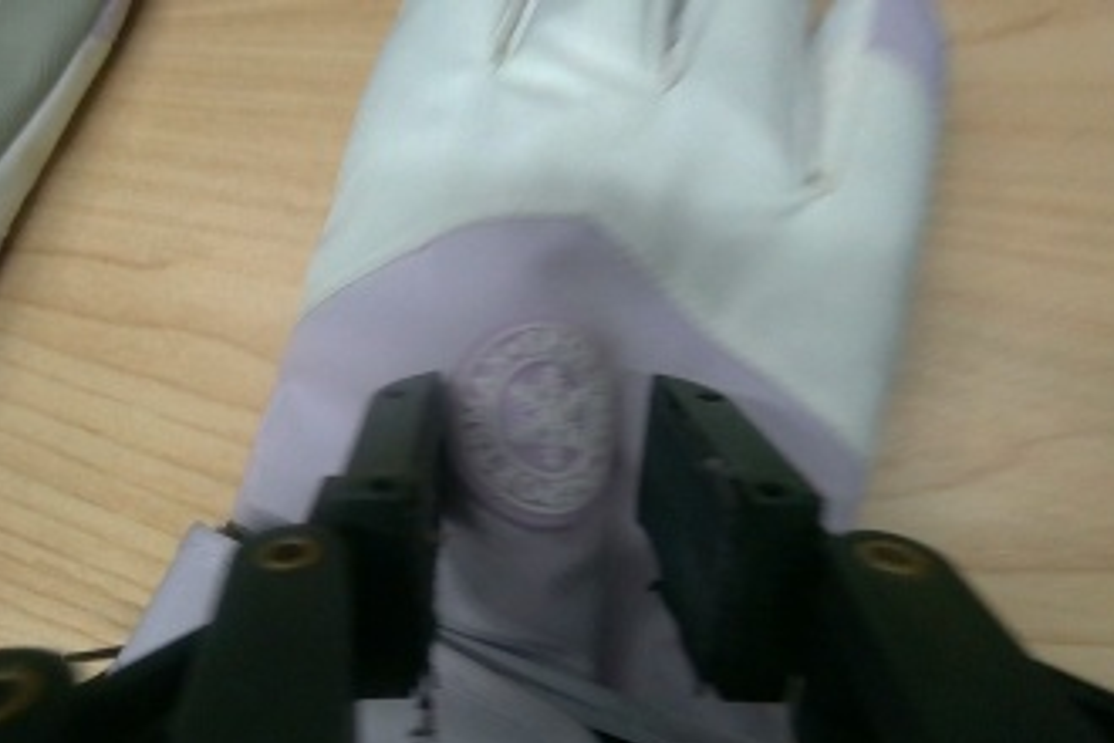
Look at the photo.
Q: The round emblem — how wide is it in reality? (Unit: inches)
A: 0.8in.
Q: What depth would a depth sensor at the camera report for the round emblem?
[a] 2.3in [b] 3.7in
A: b
